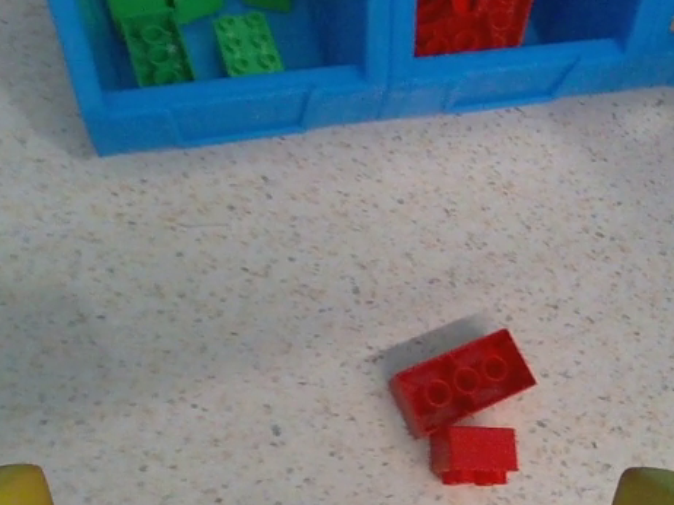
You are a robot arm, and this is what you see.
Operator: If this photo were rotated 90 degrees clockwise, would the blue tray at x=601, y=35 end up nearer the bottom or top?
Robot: bottom
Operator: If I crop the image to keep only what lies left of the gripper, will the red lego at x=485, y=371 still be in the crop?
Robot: no
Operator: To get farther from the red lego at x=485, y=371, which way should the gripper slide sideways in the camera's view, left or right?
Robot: left
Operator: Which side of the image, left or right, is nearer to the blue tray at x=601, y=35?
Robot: right
